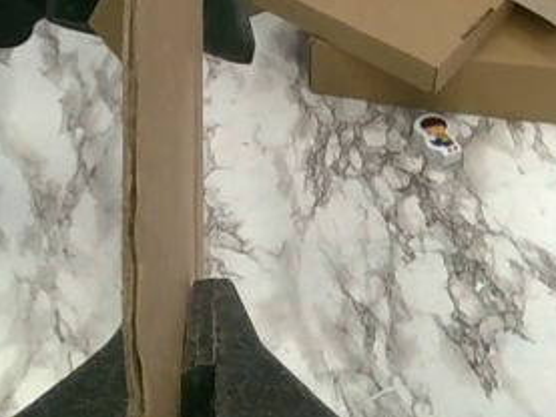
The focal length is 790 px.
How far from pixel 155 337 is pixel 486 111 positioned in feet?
2.19

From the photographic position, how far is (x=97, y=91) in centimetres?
77.6

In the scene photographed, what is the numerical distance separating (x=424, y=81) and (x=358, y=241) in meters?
0.14

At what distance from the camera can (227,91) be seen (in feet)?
2.52

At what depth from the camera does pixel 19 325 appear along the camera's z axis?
619 millimetres

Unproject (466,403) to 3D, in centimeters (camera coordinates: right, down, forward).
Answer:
(13.3, 13.8, 57.1)

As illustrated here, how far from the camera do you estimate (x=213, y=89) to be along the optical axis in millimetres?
769

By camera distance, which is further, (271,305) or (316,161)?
(316,161)

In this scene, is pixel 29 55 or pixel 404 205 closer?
pixel 404 205

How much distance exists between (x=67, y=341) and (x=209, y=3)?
301 mm

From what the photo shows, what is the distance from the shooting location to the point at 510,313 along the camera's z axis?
0.61m

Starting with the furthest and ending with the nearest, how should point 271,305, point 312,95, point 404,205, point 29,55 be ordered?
point 29,55
point 312,95
point 404,205
point 271,305

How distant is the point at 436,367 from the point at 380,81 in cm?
27.2

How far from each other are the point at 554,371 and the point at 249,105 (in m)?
0.36

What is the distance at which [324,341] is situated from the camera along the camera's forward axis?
603 mm

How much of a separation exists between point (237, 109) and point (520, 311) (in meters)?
0.31

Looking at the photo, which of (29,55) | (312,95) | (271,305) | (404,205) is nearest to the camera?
(271,305)

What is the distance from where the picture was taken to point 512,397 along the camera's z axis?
57.3 cm

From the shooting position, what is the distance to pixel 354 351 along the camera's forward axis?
598mm

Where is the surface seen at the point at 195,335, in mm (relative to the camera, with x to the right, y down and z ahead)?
(-12, 18, 111)

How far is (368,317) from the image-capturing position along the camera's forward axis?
615 mm

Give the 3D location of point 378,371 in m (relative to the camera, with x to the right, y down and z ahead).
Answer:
(0.073, 0.120, 0.587)
